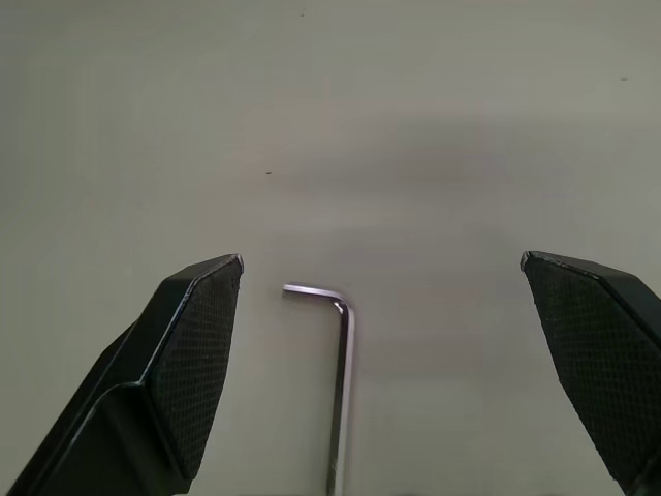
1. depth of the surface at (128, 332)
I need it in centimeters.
I'd say 6.7 cm.
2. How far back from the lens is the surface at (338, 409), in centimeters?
Roughly 13.7 cm from the viewpoint.
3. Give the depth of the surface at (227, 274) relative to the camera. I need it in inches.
Looks like 3.6 in.
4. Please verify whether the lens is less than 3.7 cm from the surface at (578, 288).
No
